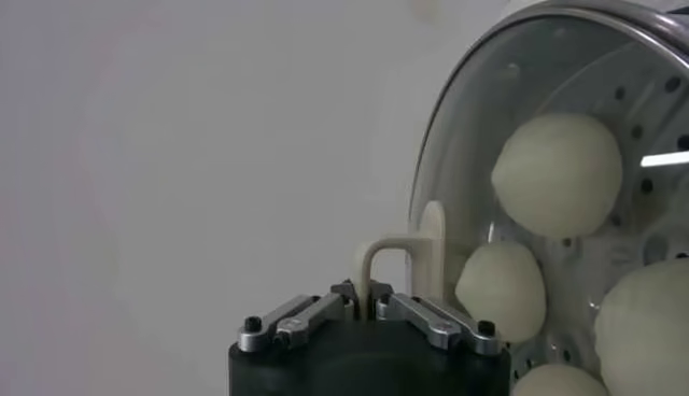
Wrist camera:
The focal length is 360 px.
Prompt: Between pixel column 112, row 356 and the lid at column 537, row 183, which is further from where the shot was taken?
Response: pixel column 112, row 356

